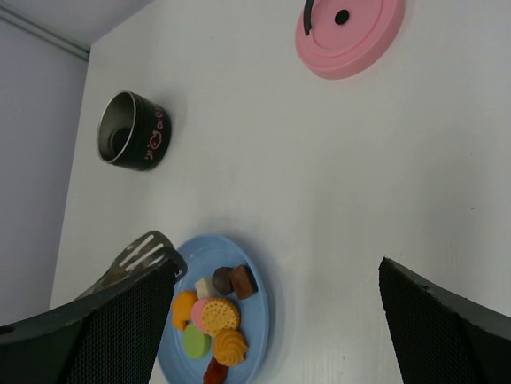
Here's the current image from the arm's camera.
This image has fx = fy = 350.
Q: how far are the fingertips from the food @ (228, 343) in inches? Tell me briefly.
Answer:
roughly 10.7in
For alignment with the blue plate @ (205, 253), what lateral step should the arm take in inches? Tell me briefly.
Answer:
Something like 3.8in left.
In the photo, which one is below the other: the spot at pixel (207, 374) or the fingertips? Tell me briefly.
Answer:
The spot at pixel (207, 374) appears below the fingertips in the photo.
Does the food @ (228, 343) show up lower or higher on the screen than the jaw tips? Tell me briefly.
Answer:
The food @ (228, 343) is lower in the image.
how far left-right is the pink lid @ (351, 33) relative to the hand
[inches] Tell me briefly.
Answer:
For the pink lid @ (351, 33): 3.0in right.
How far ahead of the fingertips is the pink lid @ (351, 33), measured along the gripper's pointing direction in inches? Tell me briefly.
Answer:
Estimated 11.6in.
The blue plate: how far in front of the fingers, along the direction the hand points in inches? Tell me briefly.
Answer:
Roughly 6.7in.
